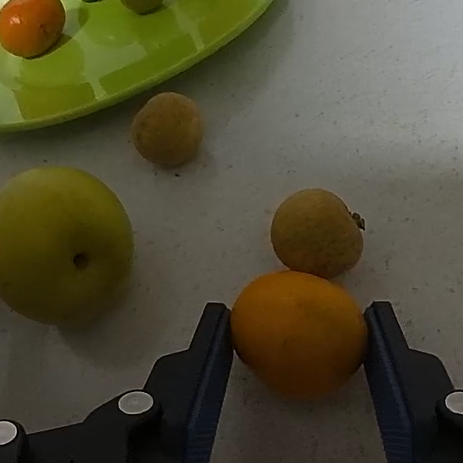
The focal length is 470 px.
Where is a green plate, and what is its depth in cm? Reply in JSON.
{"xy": [111, 53], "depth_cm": 22.5}
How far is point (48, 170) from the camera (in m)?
0.13
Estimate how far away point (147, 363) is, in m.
0.13
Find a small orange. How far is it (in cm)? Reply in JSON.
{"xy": [296, 326], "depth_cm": 10.5}
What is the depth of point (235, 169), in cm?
17.6
